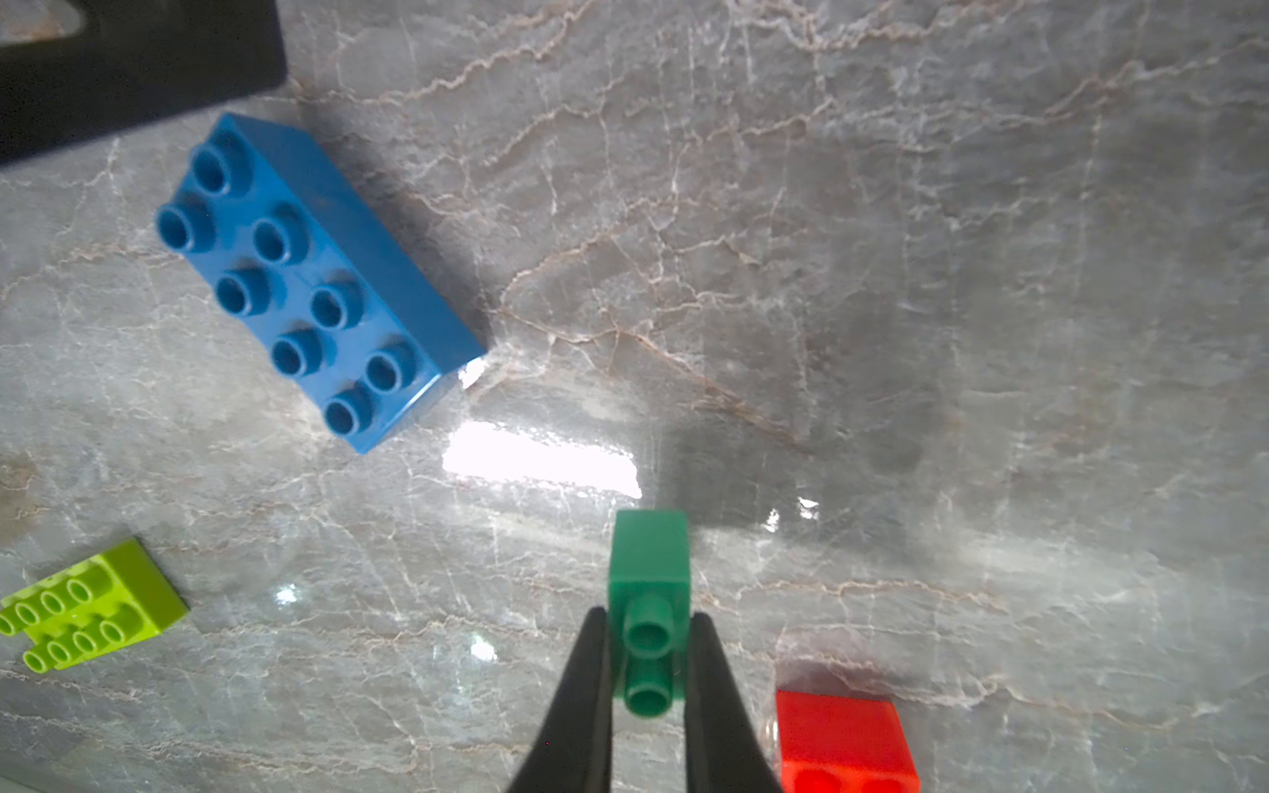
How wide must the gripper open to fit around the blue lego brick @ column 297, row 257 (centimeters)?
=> 3.7
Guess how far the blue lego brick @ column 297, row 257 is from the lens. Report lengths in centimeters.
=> 9.2
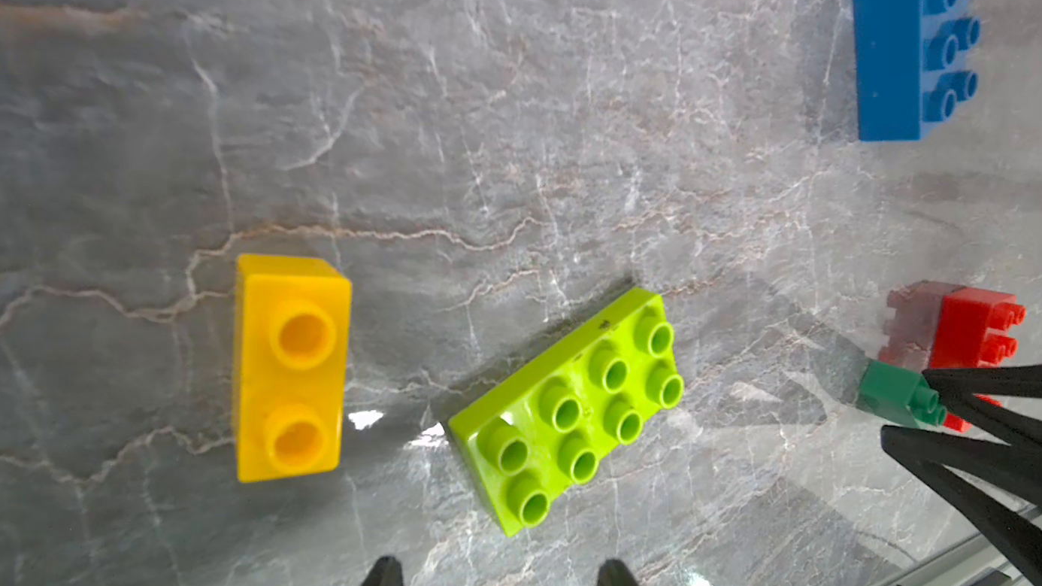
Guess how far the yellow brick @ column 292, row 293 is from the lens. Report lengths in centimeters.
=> 7.5
